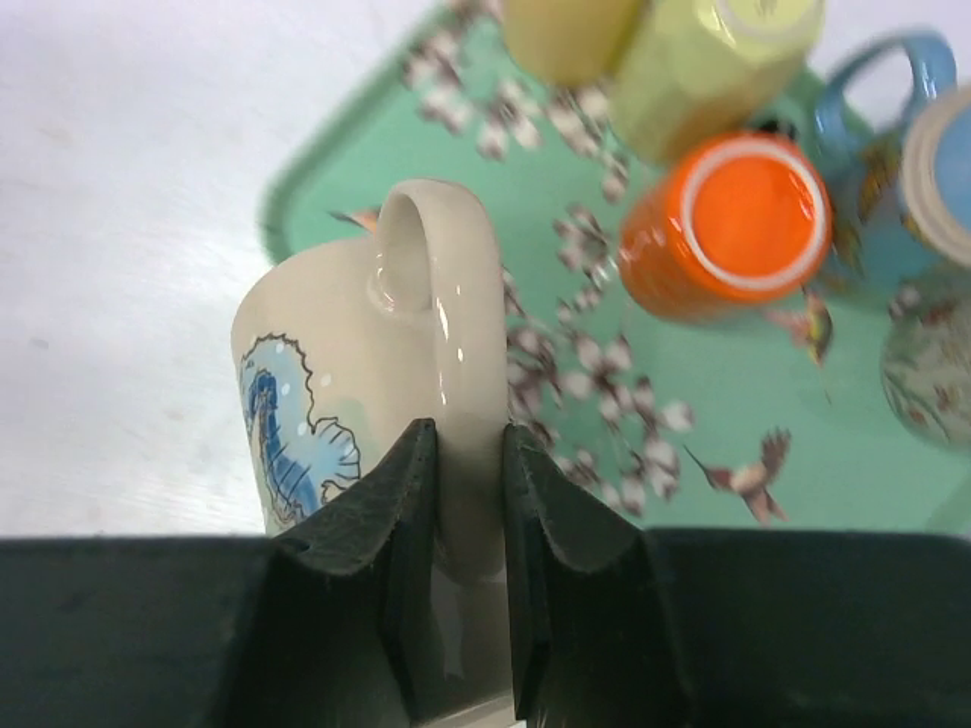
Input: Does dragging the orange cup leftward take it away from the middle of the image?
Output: no
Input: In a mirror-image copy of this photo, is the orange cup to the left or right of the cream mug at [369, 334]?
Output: left
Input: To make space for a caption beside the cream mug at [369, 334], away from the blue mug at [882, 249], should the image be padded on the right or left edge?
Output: left
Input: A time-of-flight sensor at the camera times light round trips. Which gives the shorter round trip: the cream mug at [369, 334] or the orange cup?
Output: the cream mug
